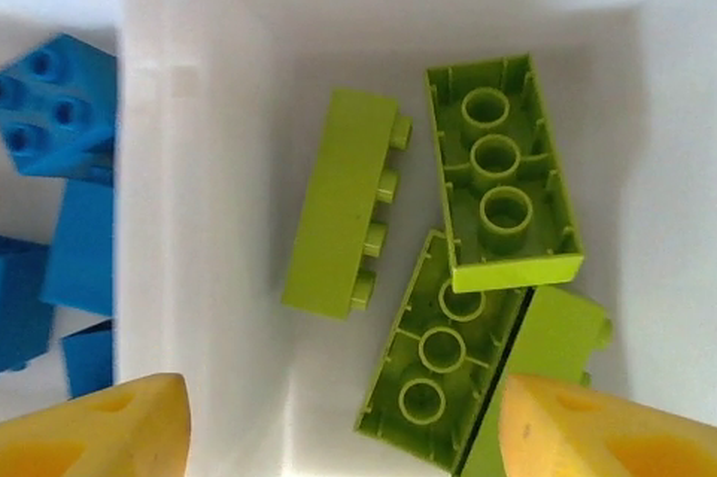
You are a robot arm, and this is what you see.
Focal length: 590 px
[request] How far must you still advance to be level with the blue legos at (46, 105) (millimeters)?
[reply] I'd say 93 mm.
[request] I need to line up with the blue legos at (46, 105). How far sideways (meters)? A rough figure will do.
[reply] 0.09 m to the left.
